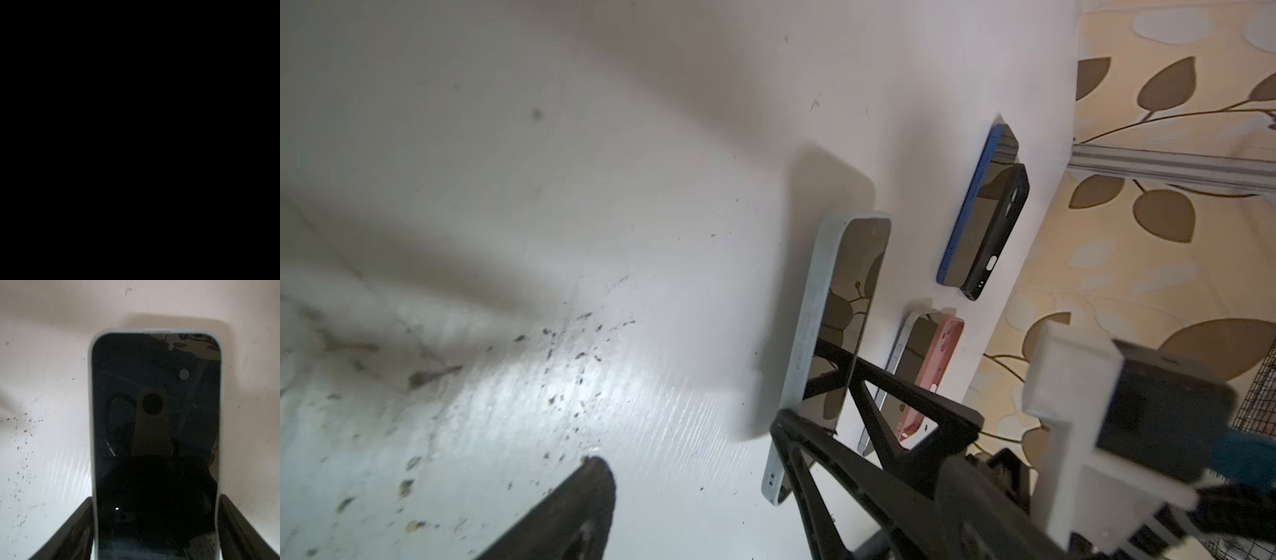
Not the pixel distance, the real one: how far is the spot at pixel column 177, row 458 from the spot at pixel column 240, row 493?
approximately 5.4 cm
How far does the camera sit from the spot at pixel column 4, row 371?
approximately 13.5 cm
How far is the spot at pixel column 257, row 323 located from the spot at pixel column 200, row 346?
approximately 4.1 cm
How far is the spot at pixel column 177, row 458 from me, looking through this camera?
approximately 9.5 cm
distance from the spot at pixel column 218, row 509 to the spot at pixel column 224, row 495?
approximately 1.4 cm
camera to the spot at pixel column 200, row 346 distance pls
approximately 8.8 cm
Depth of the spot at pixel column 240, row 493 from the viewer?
approximately 10.3 cm
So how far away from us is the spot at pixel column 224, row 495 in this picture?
approximately 9.7 cm
